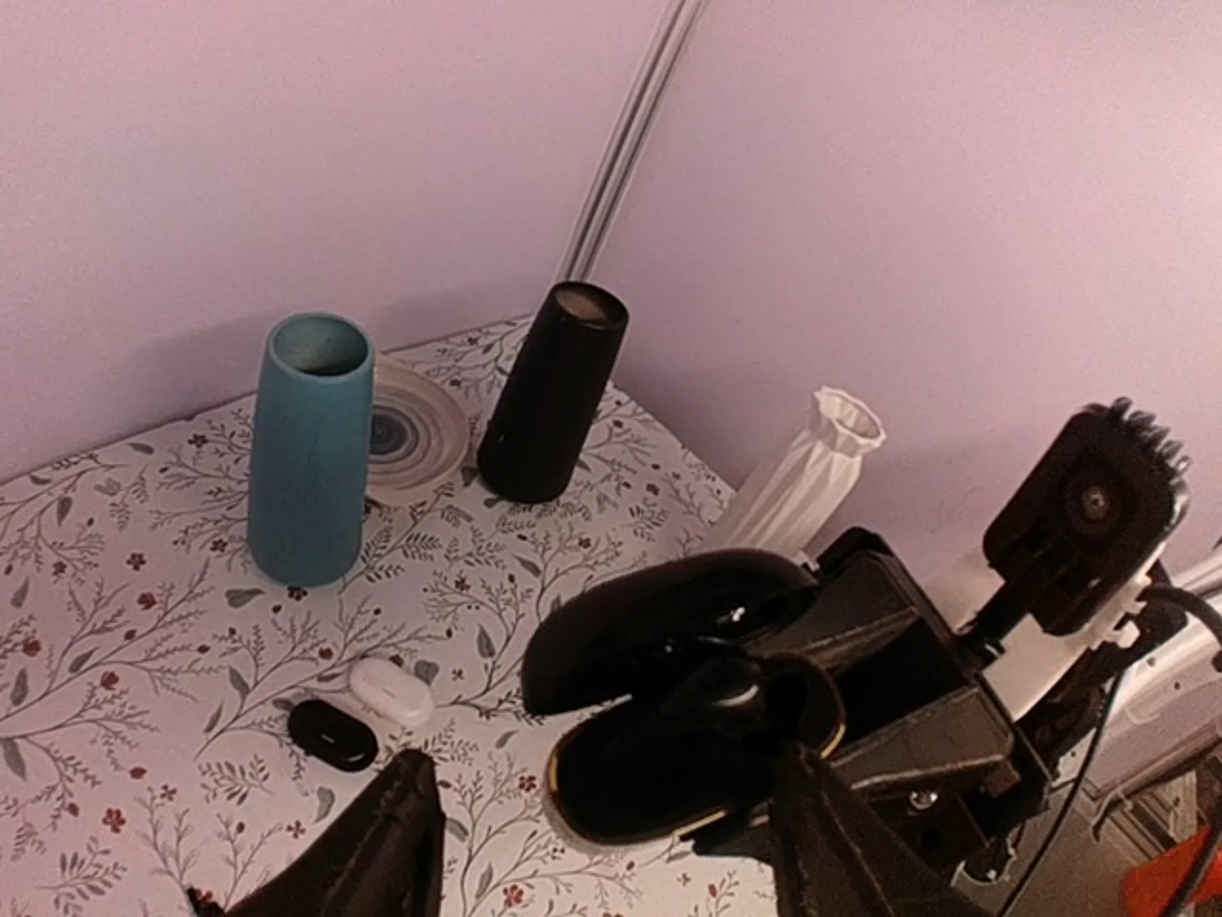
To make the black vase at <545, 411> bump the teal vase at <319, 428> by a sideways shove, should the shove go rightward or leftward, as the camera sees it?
Leftward.
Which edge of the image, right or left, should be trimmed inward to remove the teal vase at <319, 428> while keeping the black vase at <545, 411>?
Left.
